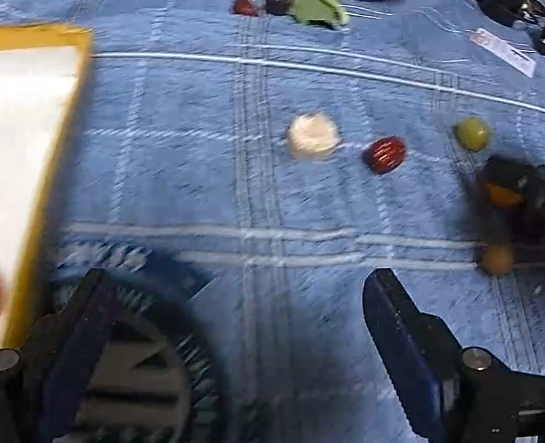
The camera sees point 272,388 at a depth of 17.2 cm.
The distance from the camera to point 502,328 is 20.6 cm.
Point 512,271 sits 22.9 cm from the camera.
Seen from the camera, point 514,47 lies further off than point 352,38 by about 8.7 cm.
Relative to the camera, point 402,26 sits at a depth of 37.2 cm.
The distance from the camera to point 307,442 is 15.9 cm.
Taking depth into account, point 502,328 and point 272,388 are 13.4 cm apart.
